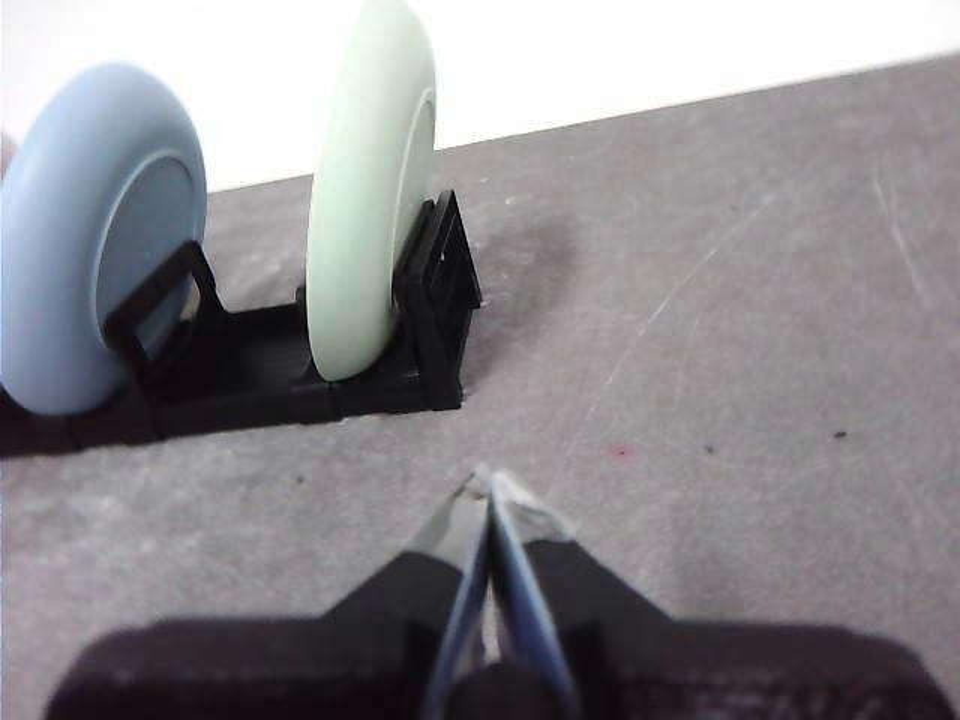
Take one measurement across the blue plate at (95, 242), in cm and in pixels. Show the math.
Physical span ~ 17.9 cm
Edges: (103, 65), (103, 404)
Span in pixels = 404 - 65 = 339 px
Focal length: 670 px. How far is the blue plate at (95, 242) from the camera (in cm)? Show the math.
Depth = focal length * physical span / span in pixels = 670 * 17.9 / 339 = 35.4 cm
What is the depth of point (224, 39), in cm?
70.8
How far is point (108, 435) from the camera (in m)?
0.393
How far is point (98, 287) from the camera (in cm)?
34.1
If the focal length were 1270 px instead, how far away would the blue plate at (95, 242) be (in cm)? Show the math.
Depth = focal length * physical span / span in pixels = 1270 * 17.9 / 339 = 67.1 cm
